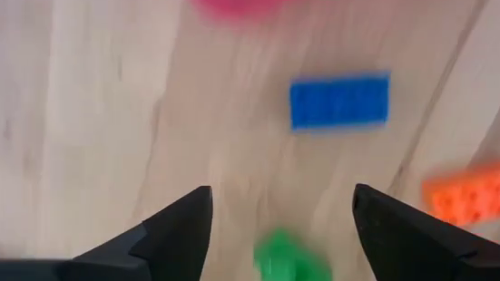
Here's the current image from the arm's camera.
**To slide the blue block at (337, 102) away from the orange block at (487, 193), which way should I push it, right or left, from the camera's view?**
Left

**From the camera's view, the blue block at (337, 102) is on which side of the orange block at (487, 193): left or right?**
Left

